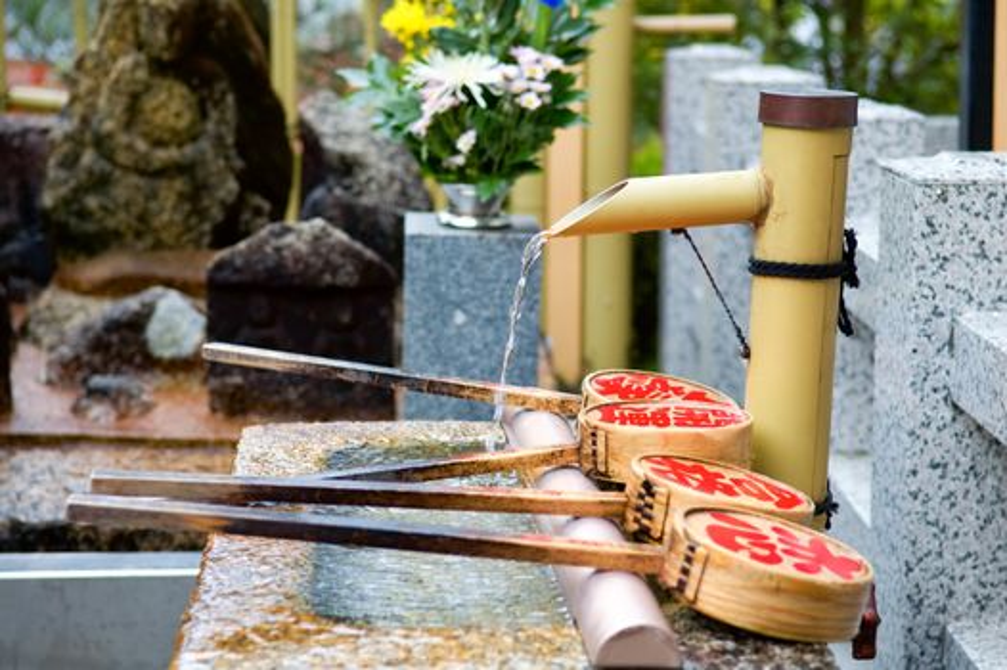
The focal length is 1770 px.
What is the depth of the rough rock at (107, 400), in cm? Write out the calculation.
Edges: (72, 404), (154, 403)
Real size: about 28.9 cm
Apparent size = sqrt((154 - 72)^2 + (404 - 403)^2) = 82 px
Depth = focal length * real size / apparent size = 1770 * 28.9 / 82 = 623.8 cm
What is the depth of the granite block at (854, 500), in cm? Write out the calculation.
Edges: (867, 454), (870, 559)
Real size: about 22.7 cm
Apparent size = sqrt((870 - 867)^2 + (559 - 454)^2) = 105 px
Depth = focal length * real size / apparent size = 1770 * 22.7 / 105 = 382.7 cm
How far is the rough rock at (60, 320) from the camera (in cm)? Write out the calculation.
Edges: (40, 349), (109, 298)
Real size: about 35.6 cm
Apparent size = sqrt((109 - 40)^2 + (349 - 298)^2) = 86 px
Depth = focal length * real size / apparent size = 1770 * 35.6 / 86 = 732.7 cm
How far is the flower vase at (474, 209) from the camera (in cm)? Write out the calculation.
Edges: (437, 216), (508, 218)
Real size: about 21.0 cm
Apparent size = sqrt((508 - 437)^2 + (218 - 216)^2) = 71 px
Depth = focal length * real size / apparent size = 1770 * 21.0 / 71 = 523.5 cm
